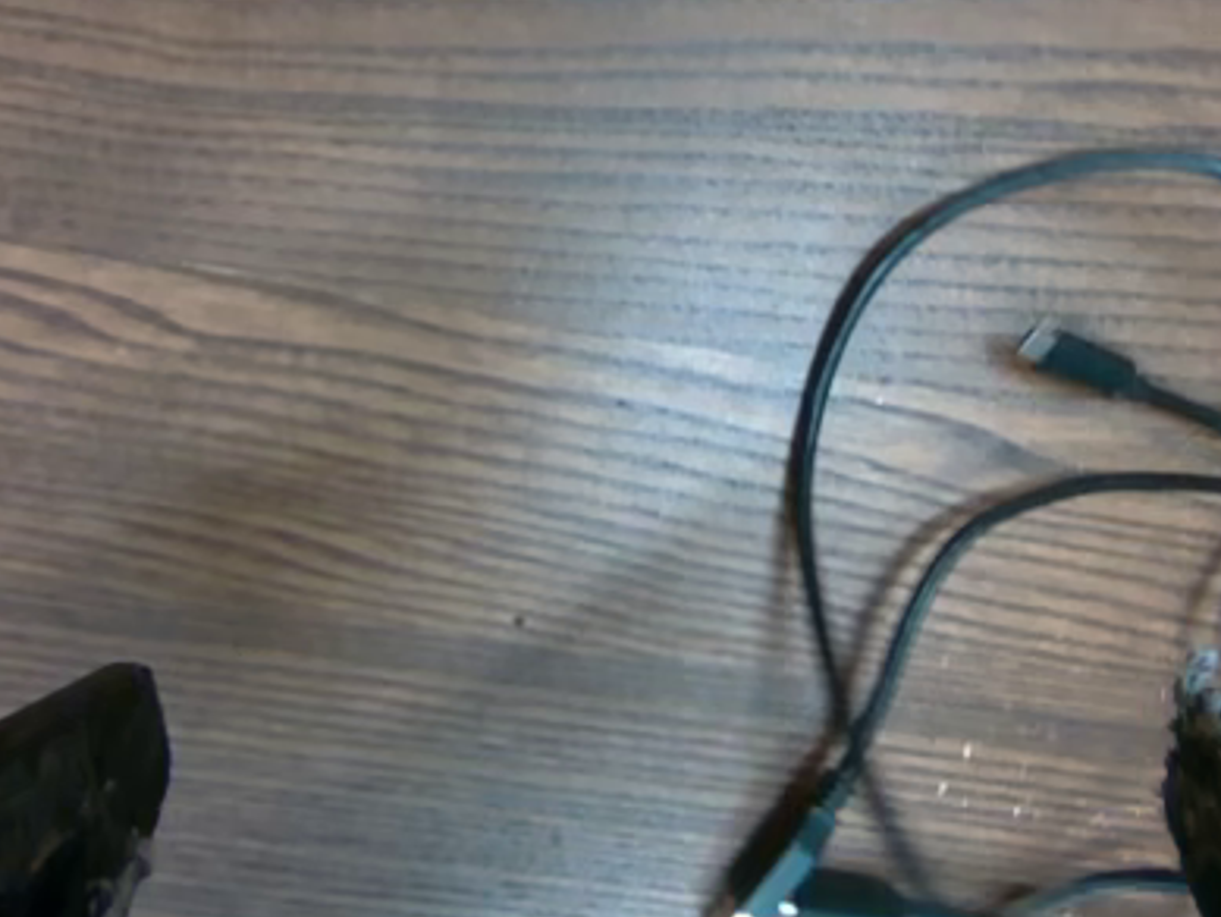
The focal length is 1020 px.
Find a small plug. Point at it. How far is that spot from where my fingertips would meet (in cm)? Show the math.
Where the fingertips would meet: pixel (677, 730), depth: about 9.5 cm
Small plug: pixel (1065, 353), depth: about 25.6 cm
Ahead = object depth - fingertip depth = 25.6 - 9.5 = 16.1 cm
Right of the fingertips: about 9.6 cm
Down from the fingertips: about -3.8 cm
Total distance = sqrt(ahead^2 + right^2 + down^2) = sqrt(16.1^2 + 9.6^2 + (-3.8)^2) = 19.1 cm
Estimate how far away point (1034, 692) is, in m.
0.25
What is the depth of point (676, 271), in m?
0.24
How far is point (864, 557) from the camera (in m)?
0.25
